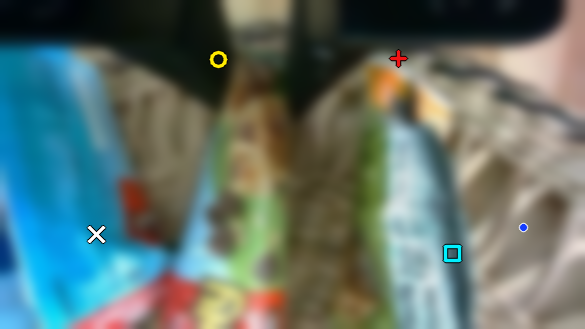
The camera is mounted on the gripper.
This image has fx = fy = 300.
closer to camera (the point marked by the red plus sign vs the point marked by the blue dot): the point marked by the blue dot
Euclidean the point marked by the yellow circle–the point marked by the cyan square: 2.8 in
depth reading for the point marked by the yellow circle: 3.0 in
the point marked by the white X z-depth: 3.2 in
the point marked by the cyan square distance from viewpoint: 2.5 in
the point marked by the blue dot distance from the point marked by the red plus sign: 2.7 in
